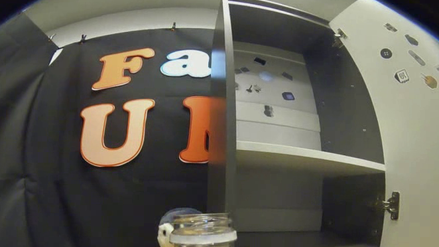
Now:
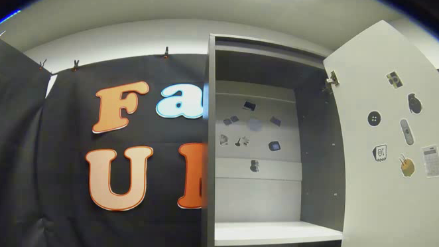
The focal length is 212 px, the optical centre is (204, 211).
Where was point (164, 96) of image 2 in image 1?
[169, 59]
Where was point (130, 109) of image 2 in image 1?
[134, 70]
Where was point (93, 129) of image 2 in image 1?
[93, 87]
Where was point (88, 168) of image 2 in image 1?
[82, 124]
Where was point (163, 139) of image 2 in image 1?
[166, 93]
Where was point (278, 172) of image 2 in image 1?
[294, 120]
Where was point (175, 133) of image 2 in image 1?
[179, 89]
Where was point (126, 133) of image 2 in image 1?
[128, 89]
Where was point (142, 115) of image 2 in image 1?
[145, 74]
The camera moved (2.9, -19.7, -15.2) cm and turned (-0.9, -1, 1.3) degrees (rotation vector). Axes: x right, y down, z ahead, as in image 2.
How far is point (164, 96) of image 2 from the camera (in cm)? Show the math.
Match in image 1: (169, 59)
Lens distortion: too large to triangulate
Depth ≈ 91.0 cm
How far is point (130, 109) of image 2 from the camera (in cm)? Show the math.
Match in image 1: (134, 70)
Lens distortion: too large to triangulate
Depth ≈ 90.6 cm
